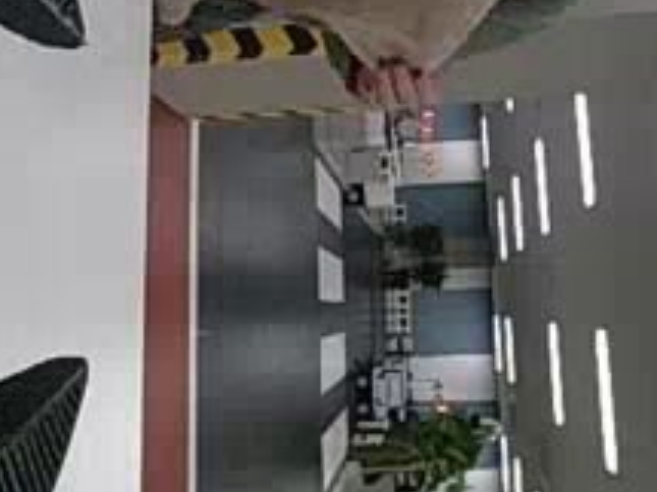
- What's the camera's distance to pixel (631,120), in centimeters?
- I'd estimate 503.2 cm.
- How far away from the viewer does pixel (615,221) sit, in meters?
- 5.639 m or so.
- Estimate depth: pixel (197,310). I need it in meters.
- Pixel (197,310) sits about 3.320 m away.
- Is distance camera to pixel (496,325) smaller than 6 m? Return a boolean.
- false
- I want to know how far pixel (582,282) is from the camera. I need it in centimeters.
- Looks like 693.8 cm.
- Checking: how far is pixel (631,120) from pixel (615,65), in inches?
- Around 111.4 in, point to point.
